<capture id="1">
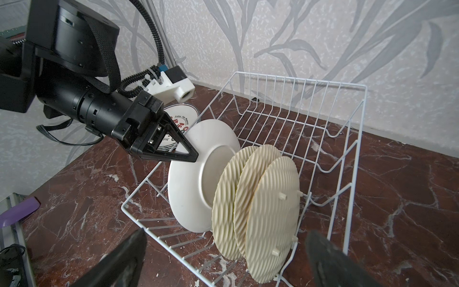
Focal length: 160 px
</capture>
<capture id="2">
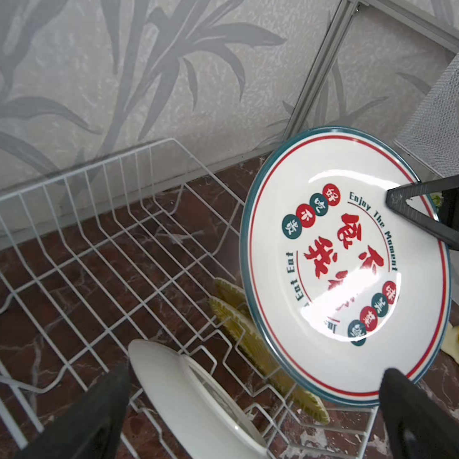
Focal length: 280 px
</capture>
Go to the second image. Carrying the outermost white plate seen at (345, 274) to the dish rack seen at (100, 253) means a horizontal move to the left in the frame.
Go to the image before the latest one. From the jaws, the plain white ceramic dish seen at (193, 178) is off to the left as seen in the photo.
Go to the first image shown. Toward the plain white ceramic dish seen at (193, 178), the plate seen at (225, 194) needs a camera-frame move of 5.0 centimeters to the left, 1.3 centimeters up and 3.1 centimeters forward.
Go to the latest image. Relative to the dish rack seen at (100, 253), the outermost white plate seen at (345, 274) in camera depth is closer.
